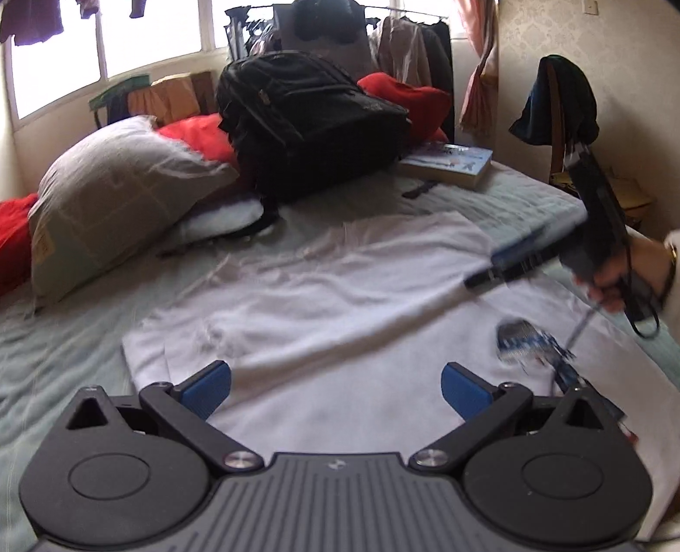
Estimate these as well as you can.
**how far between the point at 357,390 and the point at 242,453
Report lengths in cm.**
around 19.1 cm

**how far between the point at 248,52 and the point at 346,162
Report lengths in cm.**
around 142.3 cm

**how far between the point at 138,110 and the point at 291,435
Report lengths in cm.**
around 173.6 cm

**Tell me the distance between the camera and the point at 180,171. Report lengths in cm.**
around 50.7 cm

